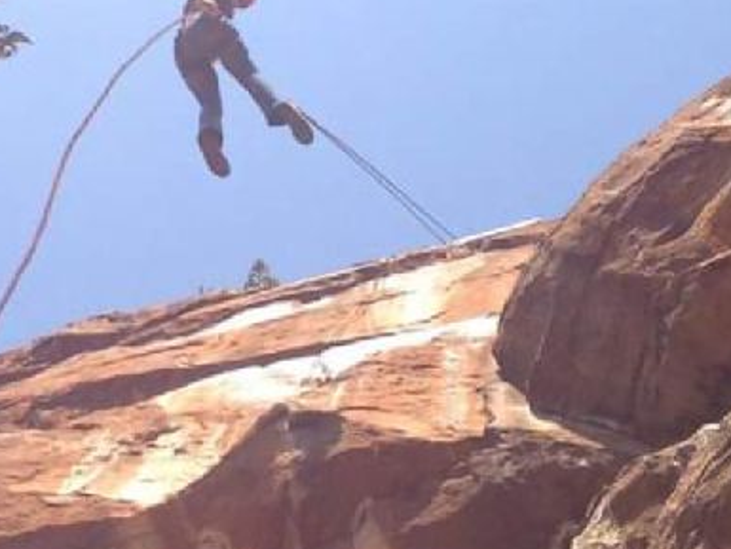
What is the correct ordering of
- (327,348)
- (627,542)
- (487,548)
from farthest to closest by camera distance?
(327,348)
(487,548)
(627,542)

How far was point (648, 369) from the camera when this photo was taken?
910 cm

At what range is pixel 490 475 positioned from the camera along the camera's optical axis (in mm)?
9214

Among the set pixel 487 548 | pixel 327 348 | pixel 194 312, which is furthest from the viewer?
pixel 194 312

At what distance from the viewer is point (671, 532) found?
683 cm

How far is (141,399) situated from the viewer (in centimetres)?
1182

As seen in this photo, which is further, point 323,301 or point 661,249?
point 323,301

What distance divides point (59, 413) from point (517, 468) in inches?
170

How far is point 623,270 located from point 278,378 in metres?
2.89

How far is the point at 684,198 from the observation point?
945 cm

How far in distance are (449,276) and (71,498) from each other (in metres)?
4.22

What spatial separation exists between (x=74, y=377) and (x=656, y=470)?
629 cm

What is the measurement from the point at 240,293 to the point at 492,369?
4800 mm

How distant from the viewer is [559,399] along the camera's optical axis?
31.6 feet

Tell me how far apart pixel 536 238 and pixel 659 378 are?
4.75m

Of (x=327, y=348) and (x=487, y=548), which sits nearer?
(x=487, y=548)

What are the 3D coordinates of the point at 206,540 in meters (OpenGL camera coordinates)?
(-0.98, -1.63, -9.58)

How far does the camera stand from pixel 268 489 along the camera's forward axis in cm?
963

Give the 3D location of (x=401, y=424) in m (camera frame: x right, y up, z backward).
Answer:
(0.22, -0.93, -9.79)

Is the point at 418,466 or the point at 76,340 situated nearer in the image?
the point at 418,466

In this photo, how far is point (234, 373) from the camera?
11.6 metres

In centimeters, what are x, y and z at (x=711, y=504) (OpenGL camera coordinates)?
(139, -93, -651)

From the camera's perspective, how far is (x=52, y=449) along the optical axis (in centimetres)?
1093
